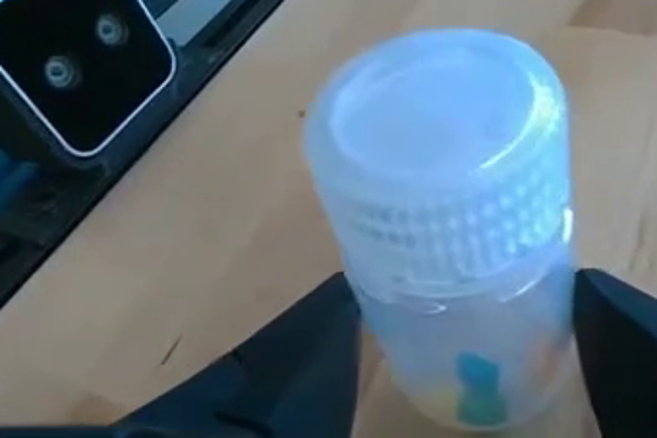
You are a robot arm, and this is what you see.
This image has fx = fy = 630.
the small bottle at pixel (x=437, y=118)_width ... 32 mm
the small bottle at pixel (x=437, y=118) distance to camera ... 76 mm
